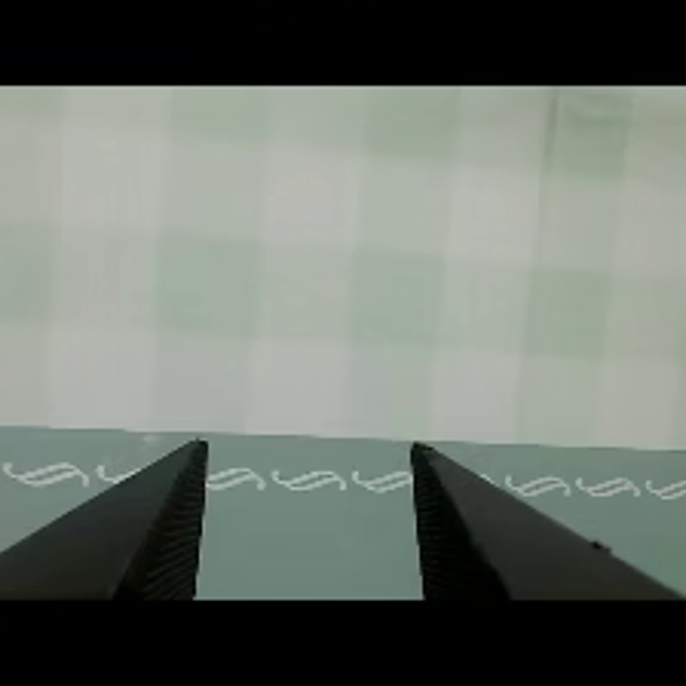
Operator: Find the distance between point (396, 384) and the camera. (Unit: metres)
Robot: roughly 0.312 m
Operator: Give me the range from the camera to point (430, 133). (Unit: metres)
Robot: roughly 0.306 m
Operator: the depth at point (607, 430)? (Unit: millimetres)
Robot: roughly 333 mm
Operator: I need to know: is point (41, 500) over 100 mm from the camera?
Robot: yes
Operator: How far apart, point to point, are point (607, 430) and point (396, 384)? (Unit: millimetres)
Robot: roughly 102 mm
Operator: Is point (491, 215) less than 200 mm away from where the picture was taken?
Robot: no
